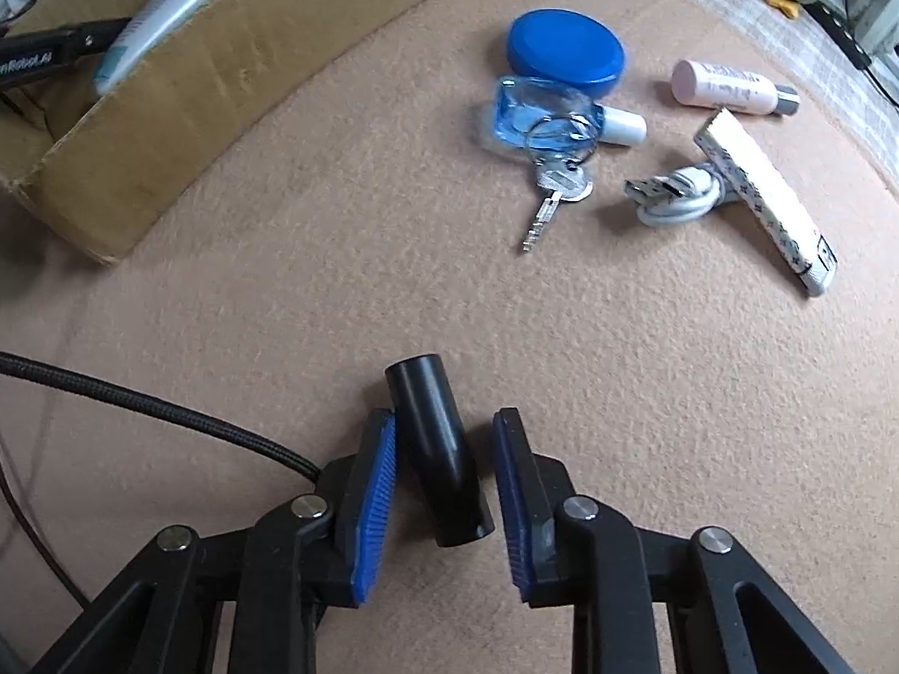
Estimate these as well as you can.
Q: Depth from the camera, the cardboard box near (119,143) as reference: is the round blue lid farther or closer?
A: farther
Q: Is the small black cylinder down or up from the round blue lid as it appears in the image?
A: down
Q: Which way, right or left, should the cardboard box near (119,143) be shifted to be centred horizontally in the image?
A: right
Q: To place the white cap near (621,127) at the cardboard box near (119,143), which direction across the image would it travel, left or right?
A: left
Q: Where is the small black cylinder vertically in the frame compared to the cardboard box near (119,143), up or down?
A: down
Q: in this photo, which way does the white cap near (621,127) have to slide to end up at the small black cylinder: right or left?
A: left
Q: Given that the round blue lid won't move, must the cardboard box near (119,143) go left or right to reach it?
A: right
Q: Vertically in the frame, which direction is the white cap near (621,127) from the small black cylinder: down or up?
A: up
